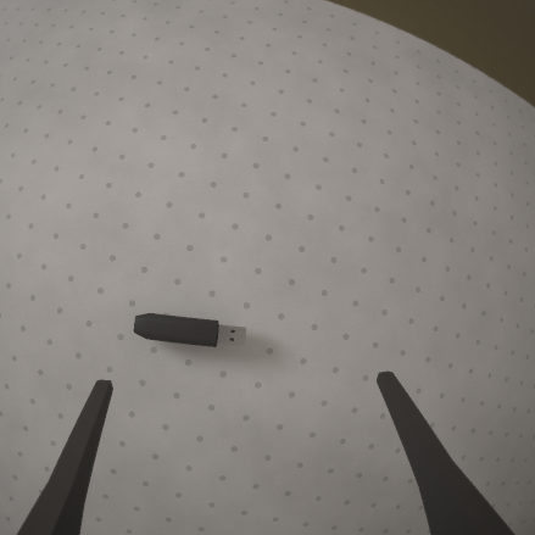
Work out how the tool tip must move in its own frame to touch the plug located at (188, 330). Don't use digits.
Twenty-four millimetres to the left, five millimetres up and twenty-nine millimetres forward
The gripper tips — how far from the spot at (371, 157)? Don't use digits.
One hundred thirty-five millimetres
